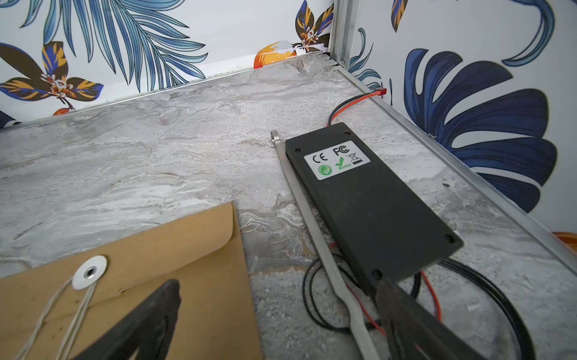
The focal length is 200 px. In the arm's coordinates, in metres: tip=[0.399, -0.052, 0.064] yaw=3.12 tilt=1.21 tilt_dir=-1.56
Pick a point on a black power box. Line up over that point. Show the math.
Black power box: pixel (391, 236)
Where the gripper would land: (287, 316)
Error right in the image ≈ 0.075 m
Error up in the image ≈ 0.041 m
Image right, in the arm's axes = (cos(yaw), sin(yaw)) = (cos(3.12), sin(3.12)) = (-1.000, 0.022)
Image up, in the arm's axes = (-sin(yaw), cos(yaw)) = (-0.022, -1.000)
Move = error right * image right + error up * image up = 0.075 * (-1.000, 0.022) + 0.041 * (-0.022, -1.000) = (-0.076, -0.039) m
Target = tip + move = (0.399, -0.052) + (-0.076, -0.039) = (0.323, -0.091) m
Distance to move = sqrt((-0.076)^2 + (-0.039)^2) = 0.085 m
Lined up before moving (within 0.02 m)? 0.085 >= 0.02, so no
